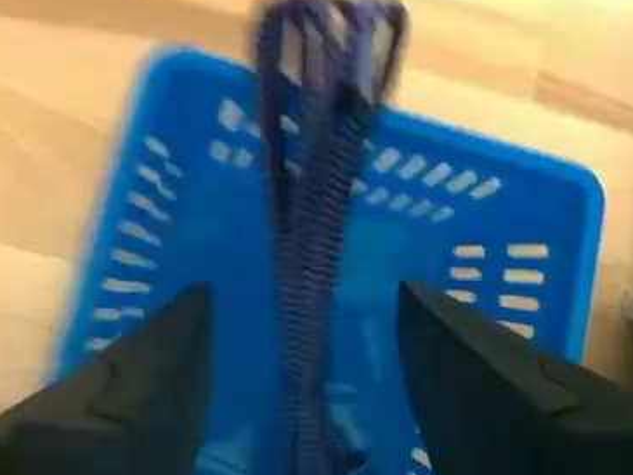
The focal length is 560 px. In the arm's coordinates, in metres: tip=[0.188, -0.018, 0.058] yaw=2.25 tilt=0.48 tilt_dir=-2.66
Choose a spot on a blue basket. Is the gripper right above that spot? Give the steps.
Blue basket: pixel (488, 222)
Where the gripper would land: (295, 299)
Offset right in the image ~ 0.063 m
Offset up in the image ~ 0.020 m
Image right, in the arm's axes = (cos(yaw), sin(yaw)) = (cos(2.25), sin(2.25)) = (-0.628, 0.778)
Image up, in the arm's axes = (-sin(yaw), cos(yaw)) = (-0.778, -0.628)
Move = offset right * image right + offset up * image up = 0.063 * (-0.628, 0.778) + 0.020 * (-0.778, -0.628) = (-0.055, 0.036) m
Goal = tip + move = (0.188, -0.018) + (-0.055, 0.036) = (0.133, 0.018) m
Length of the move = sqrt((-0.055)**2 + 0.036**2) = 0.066 m
Lined up (within 0.02 m)? 0.066 >= 0.02, so no
